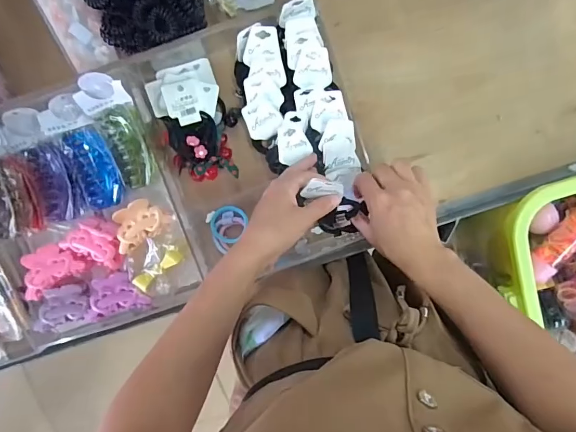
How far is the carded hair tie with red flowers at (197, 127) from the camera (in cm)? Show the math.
Opposite edges: (172, 66), (213, 180)
True size ≈ 15.0 cm
Size in the image = √((213 − 172)² + (180 − 66)²) = 121 px
Focal length ≈ 390 px
Depth = focal length × true size / size in the image = 390 × 15.0 / 121 = 48.3 cm
